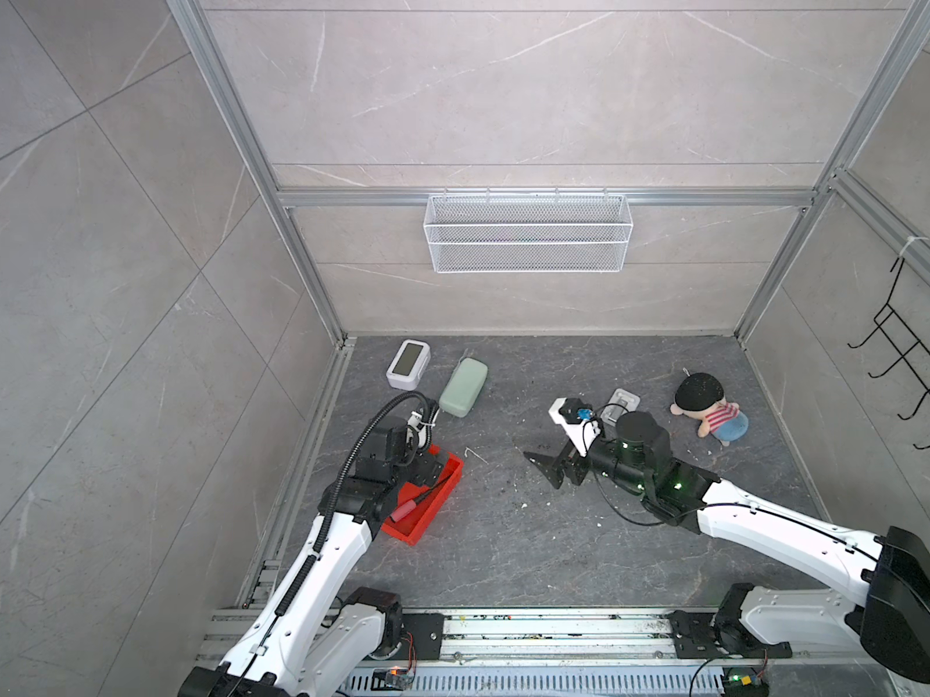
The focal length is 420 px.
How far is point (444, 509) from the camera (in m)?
0.90
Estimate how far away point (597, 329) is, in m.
1.27
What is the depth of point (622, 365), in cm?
116.6
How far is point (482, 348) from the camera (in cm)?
120.7
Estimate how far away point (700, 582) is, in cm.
81.5
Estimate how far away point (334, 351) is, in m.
1.27
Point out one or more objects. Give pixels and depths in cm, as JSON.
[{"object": "mint green zipper case", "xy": [458, 398], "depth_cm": 104.7}, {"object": "white digital clock", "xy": [411, 360], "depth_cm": 111.6}]
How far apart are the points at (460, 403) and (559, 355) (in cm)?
32.3
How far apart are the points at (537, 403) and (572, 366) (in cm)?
16.1
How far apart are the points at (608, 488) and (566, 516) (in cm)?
11.6
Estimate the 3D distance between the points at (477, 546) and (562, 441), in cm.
30.6
